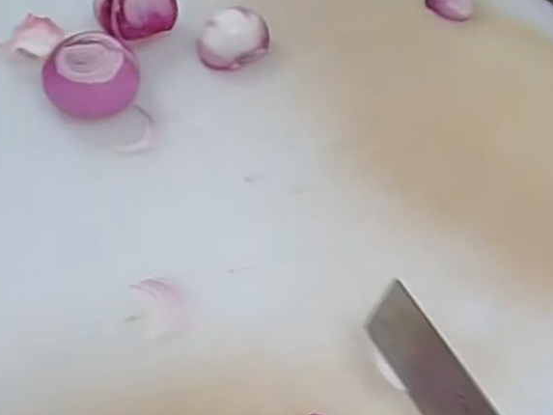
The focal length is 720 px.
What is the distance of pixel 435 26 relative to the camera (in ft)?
2.409

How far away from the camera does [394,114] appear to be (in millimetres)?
699

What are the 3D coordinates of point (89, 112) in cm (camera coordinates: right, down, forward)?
(-16.7, -8.6, 66.0)

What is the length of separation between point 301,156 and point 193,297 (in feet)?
0.545

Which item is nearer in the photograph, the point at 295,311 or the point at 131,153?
the point at 295,311

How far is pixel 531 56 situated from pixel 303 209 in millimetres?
289

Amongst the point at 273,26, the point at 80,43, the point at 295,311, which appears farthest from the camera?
the point at 273,26

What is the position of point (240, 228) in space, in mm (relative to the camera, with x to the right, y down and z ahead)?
(-30, 18, 625)

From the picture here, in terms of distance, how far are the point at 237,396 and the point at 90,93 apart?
291mm

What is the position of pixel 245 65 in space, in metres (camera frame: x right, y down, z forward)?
(-0.029, -0.140, 0.704)

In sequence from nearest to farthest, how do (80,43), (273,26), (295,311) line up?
(295,311)
(80,43)
(273,26)

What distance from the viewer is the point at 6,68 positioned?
27.50 inches

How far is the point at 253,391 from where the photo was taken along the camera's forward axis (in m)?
0.564

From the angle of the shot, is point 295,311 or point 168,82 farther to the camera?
point 168,82

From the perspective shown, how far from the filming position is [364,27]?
737 millimetres

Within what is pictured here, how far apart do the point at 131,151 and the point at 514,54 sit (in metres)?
0.390

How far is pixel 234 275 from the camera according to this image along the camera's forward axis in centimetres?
60.7

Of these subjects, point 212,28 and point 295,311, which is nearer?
point 295,311

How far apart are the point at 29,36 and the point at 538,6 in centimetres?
51.7

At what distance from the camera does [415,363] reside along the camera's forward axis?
488 mm

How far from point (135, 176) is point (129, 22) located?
0.493ft

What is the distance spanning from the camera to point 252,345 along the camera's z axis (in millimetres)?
584

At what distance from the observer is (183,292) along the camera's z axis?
23.59 inches
